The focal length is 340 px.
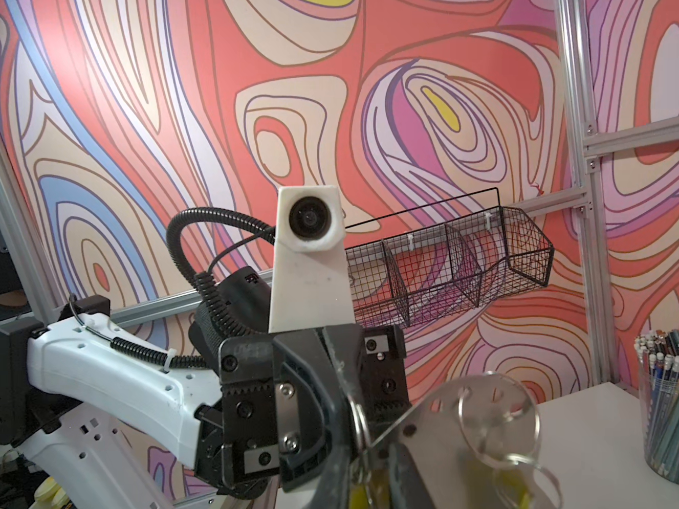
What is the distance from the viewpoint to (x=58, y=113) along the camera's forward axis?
2.069 ft

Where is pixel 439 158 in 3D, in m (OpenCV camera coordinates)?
(0.194, -0.173, 0.658)

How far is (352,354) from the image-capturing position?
0.139 meters

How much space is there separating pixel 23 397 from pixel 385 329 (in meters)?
0.334

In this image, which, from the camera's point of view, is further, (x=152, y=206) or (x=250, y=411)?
(x=152, y=206)

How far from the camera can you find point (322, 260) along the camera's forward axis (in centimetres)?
18.8

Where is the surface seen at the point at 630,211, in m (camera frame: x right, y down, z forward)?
(0.537, -0.075, 0.595)

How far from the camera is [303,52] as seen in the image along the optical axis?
2.072 feet

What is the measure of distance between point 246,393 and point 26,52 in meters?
0.748

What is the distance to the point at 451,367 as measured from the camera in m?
0.703

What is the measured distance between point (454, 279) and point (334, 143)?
0.330 metres

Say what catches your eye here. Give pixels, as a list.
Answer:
- plate [467, 471]

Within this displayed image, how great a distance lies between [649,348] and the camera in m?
0.441

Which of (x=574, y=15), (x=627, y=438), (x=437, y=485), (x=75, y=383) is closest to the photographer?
(x=437, y=485)

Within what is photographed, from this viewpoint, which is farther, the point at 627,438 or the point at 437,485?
the point at 627,438

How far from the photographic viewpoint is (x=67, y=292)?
66.1 centimetres

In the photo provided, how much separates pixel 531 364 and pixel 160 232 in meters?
0.787

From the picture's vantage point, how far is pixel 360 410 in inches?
4.08
